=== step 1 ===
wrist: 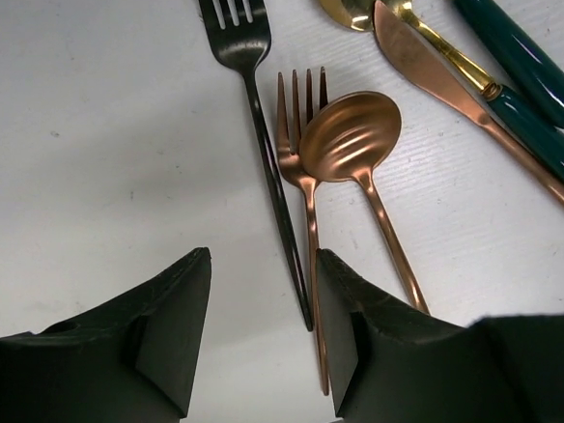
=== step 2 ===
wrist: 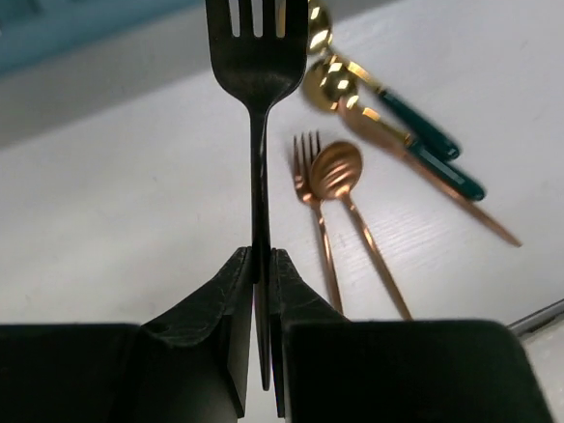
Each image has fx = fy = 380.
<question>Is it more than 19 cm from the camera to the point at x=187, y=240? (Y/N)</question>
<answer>Y</answer>
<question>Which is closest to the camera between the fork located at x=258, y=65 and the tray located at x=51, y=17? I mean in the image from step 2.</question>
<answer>the fork</answer>
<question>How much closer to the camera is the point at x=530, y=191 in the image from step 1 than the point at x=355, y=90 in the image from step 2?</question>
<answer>9.5 cm</answer>
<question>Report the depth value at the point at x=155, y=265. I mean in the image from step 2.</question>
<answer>30.2 cm</answer>
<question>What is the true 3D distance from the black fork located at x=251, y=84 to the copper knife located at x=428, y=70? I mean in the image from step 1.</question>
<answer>7.8 cm</answer>
